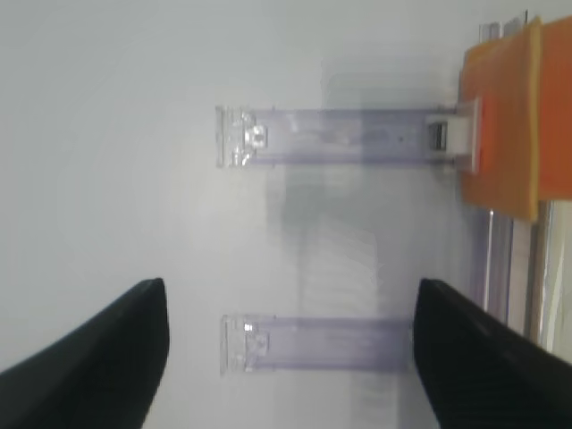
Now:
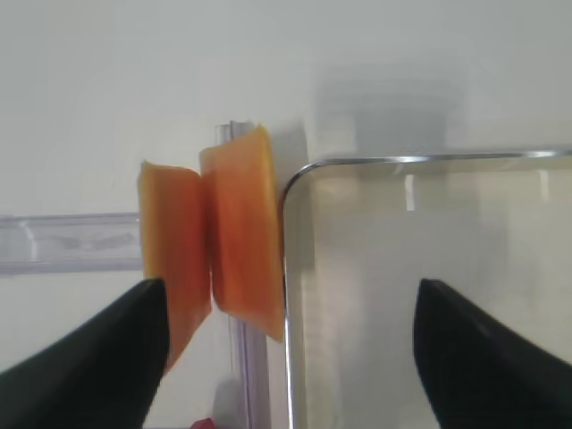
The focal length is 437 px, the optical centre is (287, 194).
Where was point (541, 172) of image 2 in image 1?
out of view
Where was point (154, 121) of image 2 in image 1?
[417, 23]
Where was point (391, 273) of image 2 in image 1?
out of view
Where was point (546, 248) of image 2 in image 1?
out of view
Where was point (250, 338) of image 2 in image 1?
[491, 231]
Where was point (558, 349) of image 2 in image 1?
out of view
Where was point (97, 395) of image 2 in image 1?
on the gripper
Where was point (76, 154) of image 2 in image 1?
[341, 53]
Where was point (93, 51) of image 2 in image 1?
out of view
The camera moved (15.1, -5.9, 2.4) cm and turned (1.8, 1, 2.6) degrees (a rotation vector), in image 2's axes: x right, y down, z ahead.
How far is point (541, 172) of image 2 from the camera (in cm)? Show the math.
Match in image 1: out of view, so can't triangulate
Estimated depth ≈ 25.2 cm
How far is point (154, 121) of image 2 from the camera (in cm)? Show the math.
Match in image 1: (417, 23)
Lens distortion: small
Corrected for the turn = (417, 23) rotated by (-1.8, -1, -2.6) degrees = (400, 34)
Disparity in x = 400 - 154 = 246 px
Pixels from centre = 400 - 287 = 113 px
Depth = (focal length * move right - pixels from centre * move ahead) / disparity = (437 * 15.1 - 113 * 2.4) / 246 = (6598.7 - 271.2) / 246 = 6327.5 / 246 = 25.7 cm
